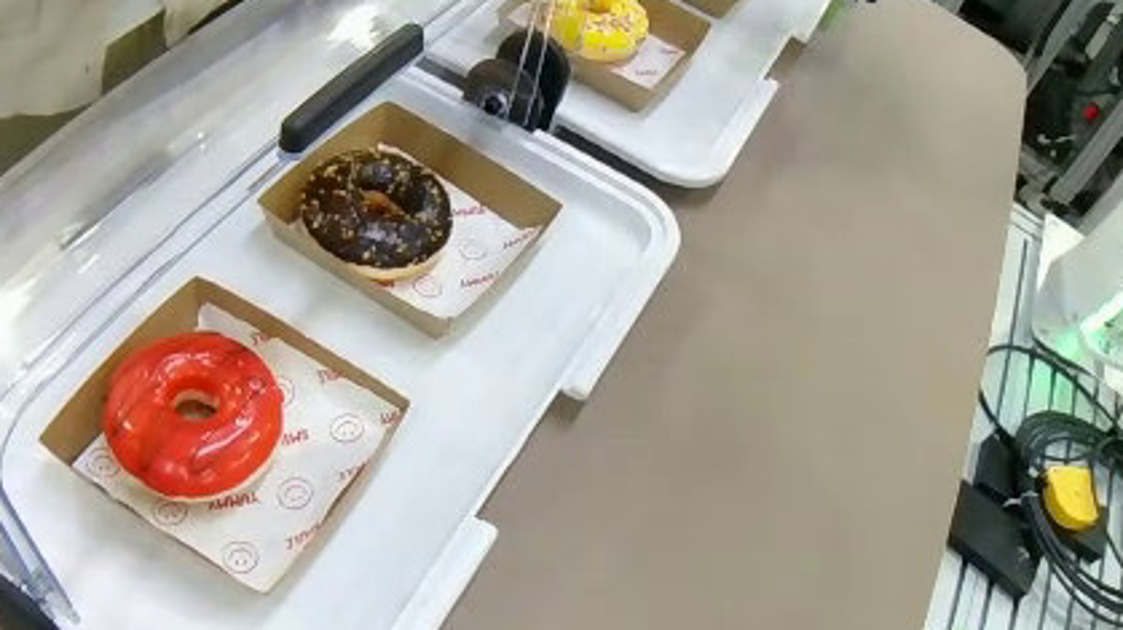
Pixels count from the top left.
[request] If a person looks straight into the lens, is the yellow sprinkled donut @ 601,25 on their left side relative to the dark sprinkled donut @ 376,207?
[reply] yes
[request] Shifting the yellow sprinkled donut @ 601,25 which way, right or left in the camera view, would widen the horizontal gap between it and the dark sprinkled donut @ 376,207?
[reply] right
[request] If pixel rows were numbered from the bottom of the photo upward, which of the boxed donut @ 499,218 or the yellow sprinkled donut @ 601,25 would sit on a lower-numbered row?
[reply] the boxed donut
